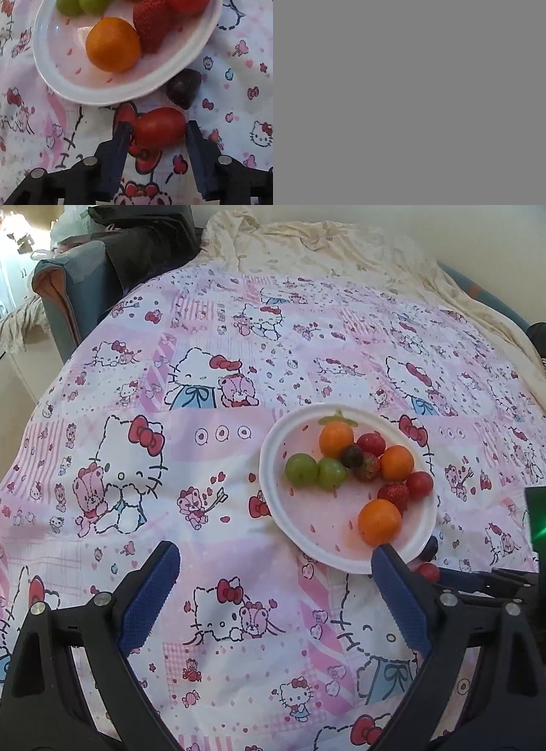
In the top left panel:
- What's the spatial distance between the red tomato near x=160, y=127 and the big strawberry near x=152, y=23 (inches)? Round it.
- 3 inches
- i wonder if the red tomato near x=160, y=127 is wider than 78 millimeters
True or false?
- false
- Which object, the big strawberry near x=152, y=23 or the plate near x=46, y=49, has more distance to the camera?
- the plate
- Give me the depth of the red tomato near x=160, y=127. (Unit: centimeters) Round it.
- 11 centimeters
